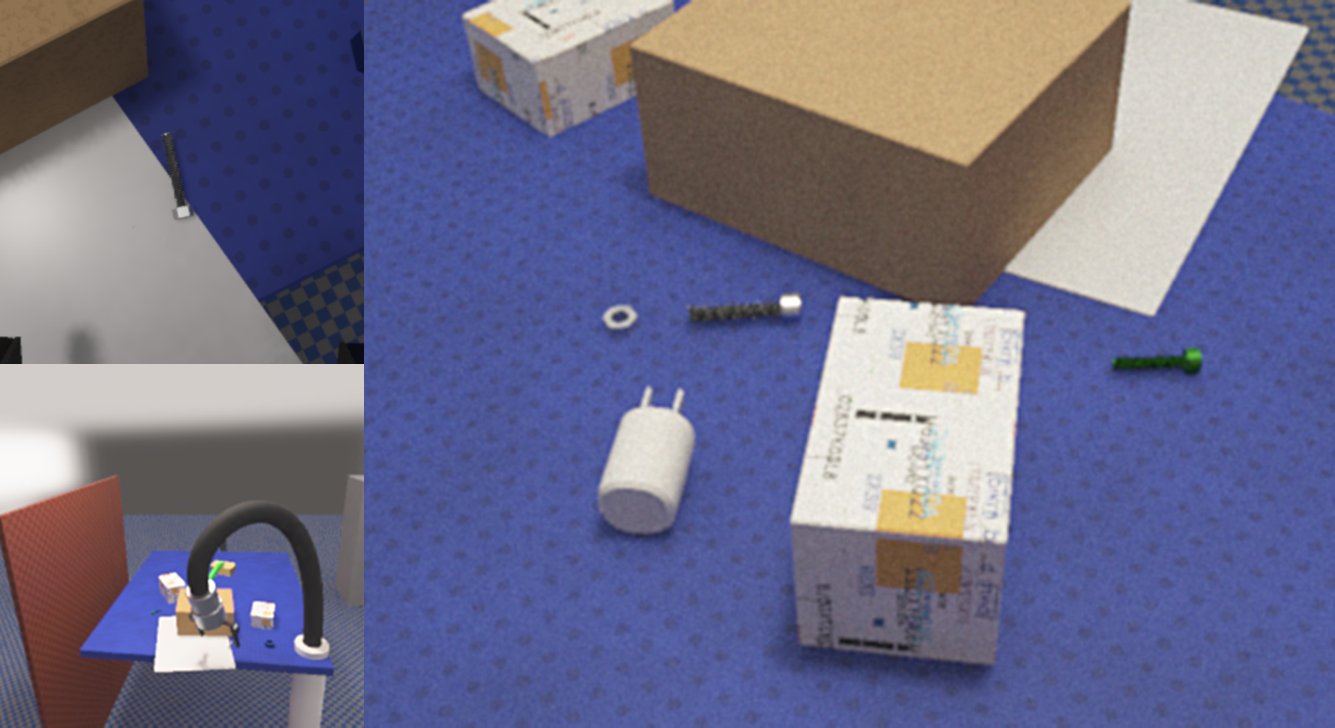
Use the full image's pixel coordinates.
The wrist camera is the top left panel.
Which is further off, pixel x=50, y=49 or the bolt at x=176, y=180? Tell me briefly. The bolt at x=176, y=180 is deeper.
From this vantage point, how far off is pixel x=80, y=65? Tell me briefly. It's roughly 190 millimeters from the lens.
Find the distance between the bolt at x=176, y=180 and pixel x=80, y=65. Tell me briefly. It comes to 68 millimeters.
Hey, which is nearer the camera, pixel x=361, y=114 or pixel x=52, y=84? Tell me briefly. The closer one is pixel x=52, y=84.
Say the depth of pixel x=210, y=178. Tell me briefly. Around 242 millimeters.
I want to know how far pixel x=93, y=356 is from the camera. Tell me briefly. Roughly 230 millimeters from the viewpoint.
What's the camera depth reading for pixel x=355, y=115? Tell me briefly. Roughly 248 millimeters from the viewpoint.
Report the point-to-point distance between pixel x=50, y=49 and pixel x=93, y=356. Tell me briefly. Approximately 130 millimeters.
